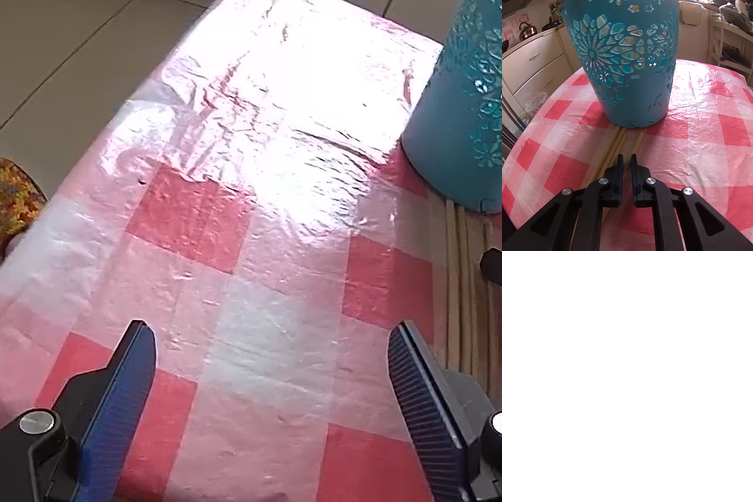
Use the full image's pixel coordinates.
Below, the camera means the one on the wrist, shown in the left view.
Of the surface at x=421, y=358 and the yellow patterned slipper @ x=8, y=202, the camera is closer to the surface at x=421, y=358.
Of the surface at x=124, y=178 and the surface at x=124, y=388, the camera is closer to the surface at x=124, y=388.
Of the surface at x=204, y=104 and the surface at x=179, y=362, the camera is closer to the surface at x=179, y=362.
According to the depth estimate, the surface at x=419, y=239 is 10.9 in from the camera.
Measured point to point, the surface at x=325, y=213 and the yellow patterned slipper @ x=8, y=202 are 19.4 in apart.
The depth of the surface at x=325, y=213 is 10.5 in.
